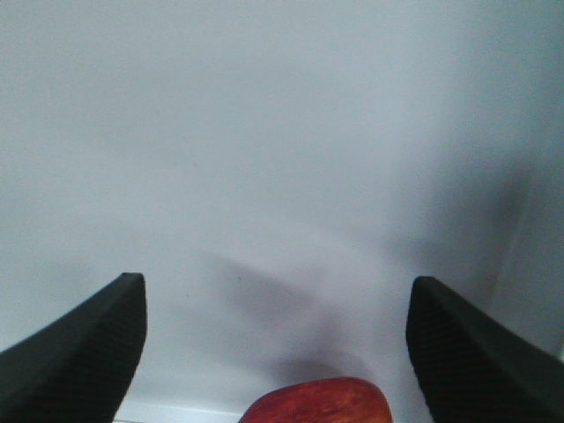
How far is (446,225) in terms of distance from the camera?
190mm

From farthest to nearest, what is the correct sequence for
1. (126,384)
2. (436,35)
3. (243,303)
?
(243,303) > (436,35) > (126,384)

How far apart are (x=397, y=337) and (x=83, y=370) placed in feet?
0.509

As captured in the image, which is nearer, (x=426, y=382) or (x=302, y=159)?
(x=426, y=382)

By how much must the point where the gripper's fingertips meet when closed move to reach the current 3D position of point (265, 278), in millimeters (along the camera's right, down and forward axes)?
(-8, 8, 84)

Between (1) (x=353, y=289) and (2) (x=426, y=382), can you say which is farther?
(1) (x=353, y=289)

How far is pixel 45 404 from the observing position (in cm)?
6.8

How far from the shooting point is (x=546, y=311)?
17.8cm

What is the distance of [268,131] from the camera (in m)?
0.182

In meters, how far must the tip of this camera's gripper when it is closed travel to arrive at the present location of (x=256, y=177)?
0.078

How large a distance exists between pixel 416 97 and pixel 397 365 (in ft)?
0.414

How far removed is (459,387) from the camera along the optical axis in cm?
9.1

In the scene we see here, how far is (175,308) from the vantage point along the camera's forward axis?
0.213 metres

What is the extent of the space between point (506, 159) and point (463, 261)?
0.048 metres

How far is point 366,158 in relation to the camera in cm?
18.2

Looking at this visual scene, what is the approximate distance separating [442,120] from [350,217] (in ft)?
0.179

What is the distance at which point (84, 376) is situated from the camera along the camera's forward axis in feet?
0.267

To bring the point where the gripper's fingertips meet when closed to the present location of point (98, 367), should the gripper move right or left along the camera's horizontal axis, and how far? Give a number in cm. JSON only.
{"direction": "left", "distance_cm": 3.7}

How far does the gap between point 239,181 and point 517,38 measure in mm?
120

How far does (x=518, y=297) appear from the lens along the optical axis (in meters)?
0.192

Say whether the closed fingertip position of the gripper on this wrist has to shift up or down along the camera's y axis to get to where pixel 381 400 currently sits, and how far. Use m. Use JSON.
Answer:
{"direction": "down", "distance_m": 0.055}

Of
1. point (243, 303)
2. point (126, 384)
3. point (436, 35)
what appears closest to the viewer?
point (126, 384)

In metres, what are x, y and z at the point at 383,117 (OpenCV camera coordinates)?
(0.041, -0.032, 0.178)

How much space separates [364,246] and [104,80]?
131 mm

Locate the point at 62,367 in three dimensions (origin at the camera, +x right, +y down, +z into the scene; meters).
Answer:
(-0.037, 0.029, 0.074)

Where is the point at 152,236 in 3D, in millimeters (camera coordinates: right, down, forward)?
(-60, 18, 200)
